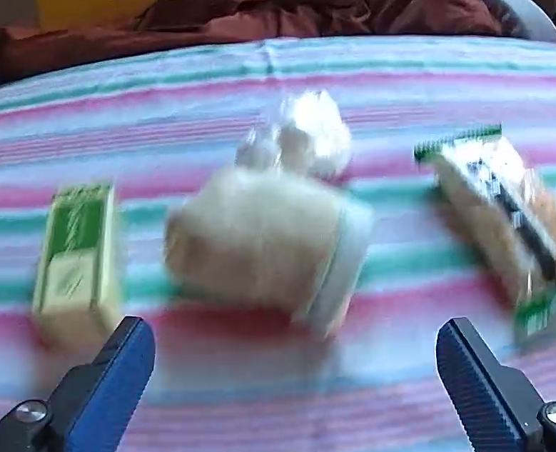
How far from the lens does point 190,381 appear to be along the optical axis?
15.5cm

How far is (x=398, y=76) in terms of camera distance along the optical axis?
11.73 inches

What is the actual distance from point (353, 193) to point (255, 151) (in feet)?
0.178

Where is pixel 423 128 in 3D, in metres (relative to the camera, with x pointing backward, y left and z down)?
(-0.255, -0.089, -0.059)

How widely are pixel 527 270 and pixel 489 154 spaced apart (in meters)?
0.070

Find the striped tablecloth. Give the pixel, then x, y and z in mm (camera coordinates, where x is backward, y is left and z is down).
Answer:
(296, 417), at (-144, -6, 67)

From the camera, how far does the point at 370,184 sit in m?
0.223

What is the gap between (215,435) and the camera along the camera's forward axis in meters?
0.140

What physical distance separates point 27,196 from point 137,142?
0.075m

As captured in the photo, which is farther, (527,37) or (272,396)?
(527,37)

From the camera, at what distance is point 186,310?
17.6 centimetres

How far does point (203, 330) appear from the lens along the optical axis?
0.170m

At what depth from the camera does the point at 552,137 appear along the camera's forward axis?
9.77 inches

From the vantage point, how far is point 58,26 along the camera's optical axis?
737 millimetres

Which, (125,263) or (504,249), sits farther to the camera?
(125,263)

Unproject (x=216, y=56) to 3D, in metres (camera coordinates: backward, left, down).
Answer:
(-0.323, 0.049, -0.132)

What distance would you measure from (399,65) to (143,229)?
224 millimetres

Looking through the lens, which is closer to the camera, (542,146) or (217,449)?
(217,449)
